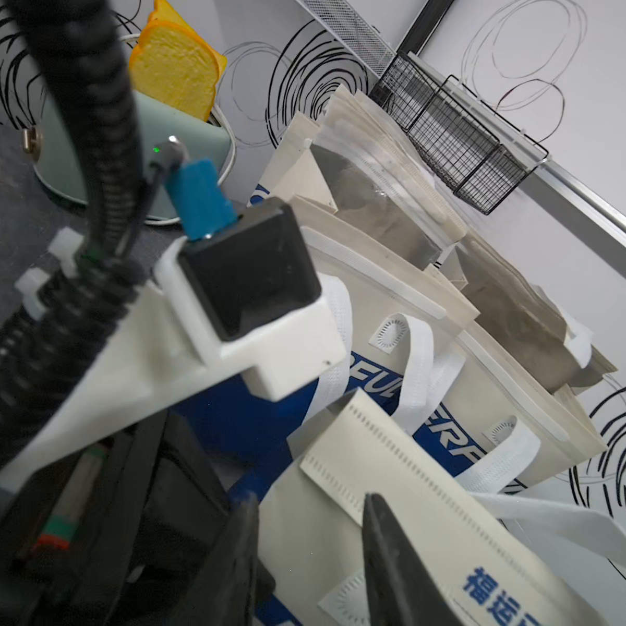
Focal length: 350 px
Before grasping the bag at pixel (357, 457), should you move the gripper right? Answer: yes
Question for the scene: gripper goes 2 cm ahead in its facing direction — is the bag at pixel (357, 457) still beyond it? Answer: yes
